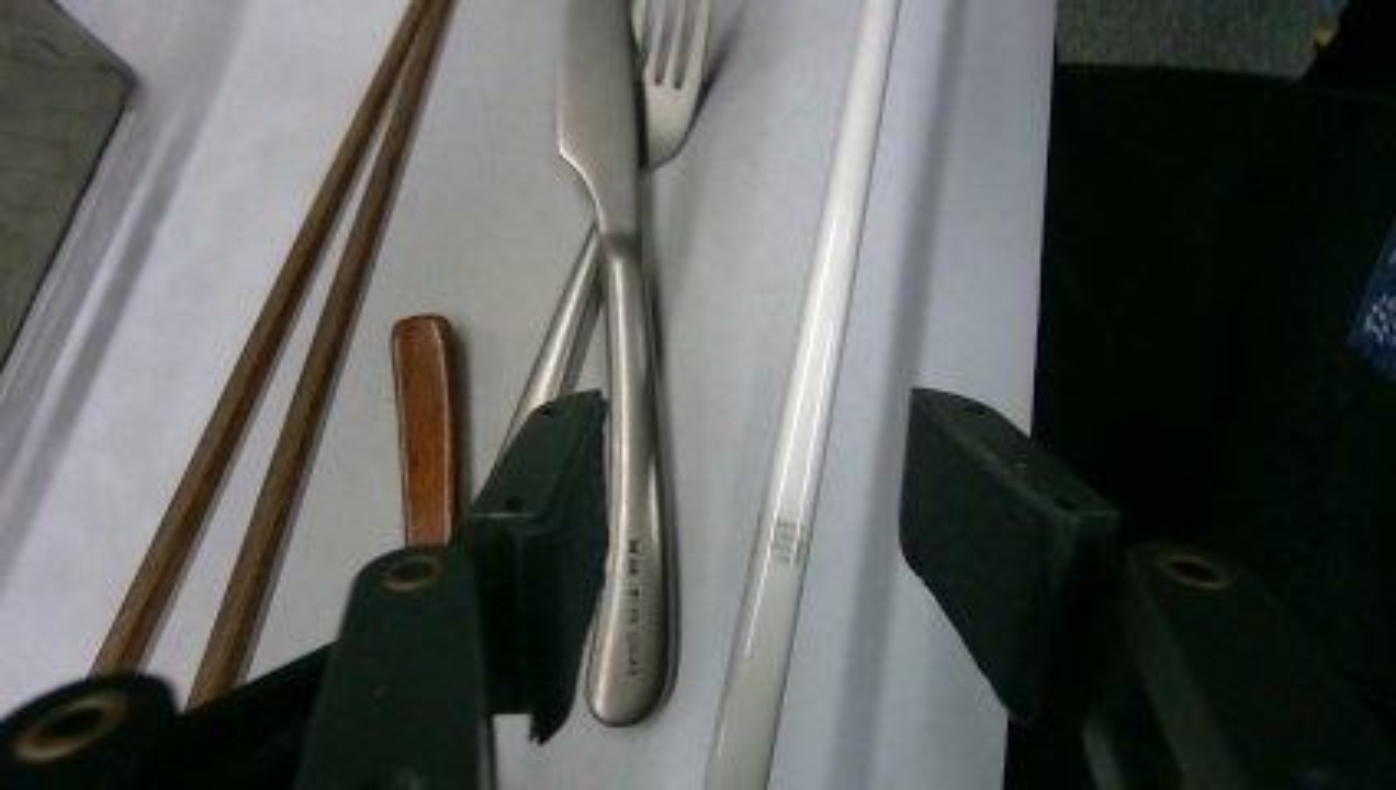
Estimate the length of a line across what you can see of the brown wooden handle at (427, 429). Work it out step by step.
Physical size ≈ 1.4 cm
Endpoints: (400, 431), (459, 427)
Apparent size = √((459 − 400)² + (431 − 427)²) = 59 px
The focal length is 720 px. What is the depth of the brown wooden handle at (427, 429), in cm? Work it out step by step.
Depth = focal length × physical size ÷ apparent size = 720 × 1.4 ÷ 59 = 17.1 cm
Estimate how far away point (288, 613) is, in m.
0.167
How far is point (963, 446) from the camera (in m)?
0.087
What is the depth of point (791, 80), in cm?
20.0
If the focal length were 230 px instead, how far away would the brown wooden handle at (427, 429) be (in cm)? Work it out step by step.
Depth = focal length × physical size ÷ apparent size = 230 × 1.4 ÷ 59 = 5.5 cm
